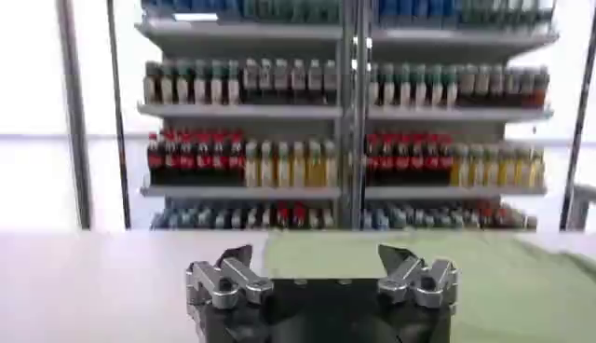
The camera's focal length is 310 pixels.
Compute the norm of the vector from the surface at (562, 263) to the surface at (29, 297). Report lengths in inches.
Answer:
approx 34.2 in
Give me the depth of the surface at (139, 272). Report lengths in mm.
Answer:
Roughly 496 mm from the viewpoint.
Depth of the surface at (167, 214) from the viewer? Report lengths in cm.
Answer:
Approximately 147.0 cm.
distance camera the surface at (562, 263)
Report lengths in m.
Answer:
0.560 m.
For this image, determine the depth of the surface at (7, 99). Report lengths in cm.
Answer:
Roughly 183.0 cm.
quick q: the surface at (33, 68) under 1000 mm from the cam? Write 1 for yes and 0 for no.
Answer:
0
